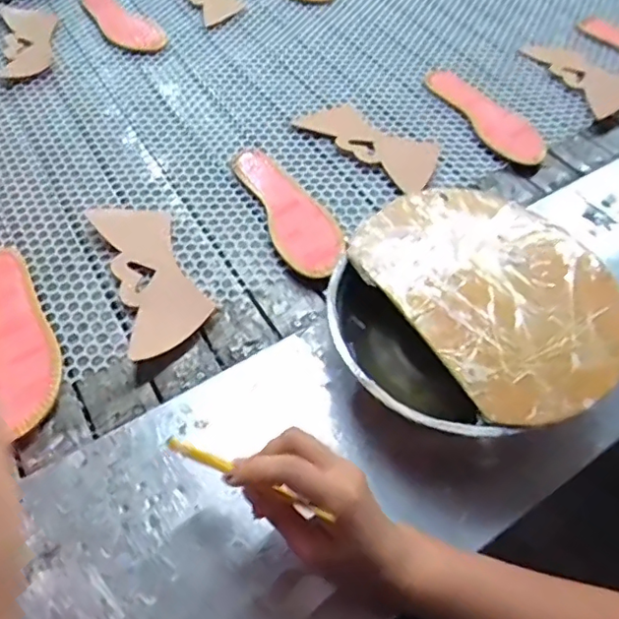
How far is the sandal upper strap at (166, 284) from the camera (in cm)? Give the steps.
Edges: (120, 208), (163, 354)
Real size ≈ 16.9 cm
Apparent size = √((163 − 120)² + (354 − 208)²) = 152 px
Focal length ≈ 560 px
Distance = focal length × real size / apparent size = 560 × 16.9 / 152 = 62.3 cm
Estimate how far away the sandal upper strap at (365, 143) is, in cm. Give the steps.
Edges: (303, 115), (424, 188)
Real size ≈ 19.3 cm
Apparent size = √((424 − 303)² + (188 − 115)²) = 141 px
Distance = focal length × real size / apparent size = 560 × 19.3 / 141 = 76.7 cm
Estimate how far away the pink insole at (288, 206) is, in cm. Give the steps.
Edges: (241, 151), (332, 273)
Real size ≈ 18.4 cm
Apparent size = √((332 − 241)² + (273 − 151)²) = 152 px
Distance = focal length × real size / apparent size = 560 × 18.4 / 152 = 67.8 cm
